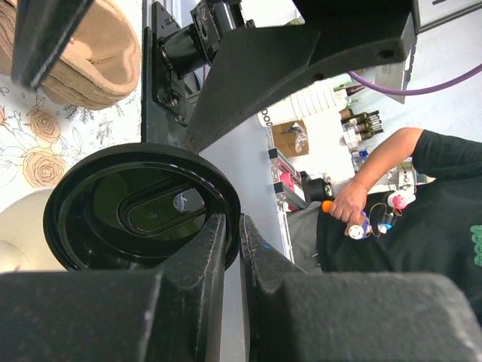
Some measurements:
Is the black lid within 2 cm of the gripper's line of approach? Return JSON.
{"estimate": false}
